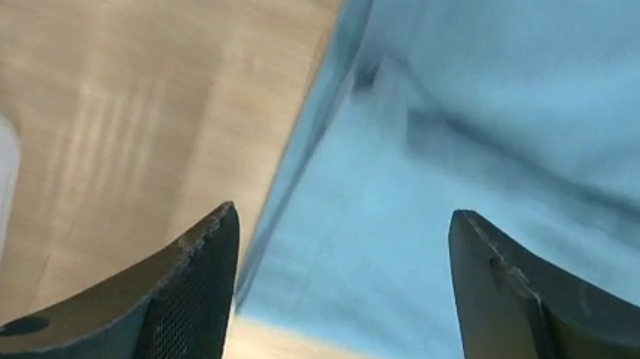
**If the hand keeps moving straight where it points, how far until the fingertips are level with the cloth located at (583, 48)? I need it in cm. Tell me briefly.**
Roughly 8.9 cm.

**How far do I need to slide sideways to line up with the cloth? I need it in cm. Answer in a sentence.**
It's 8.9 cm right.

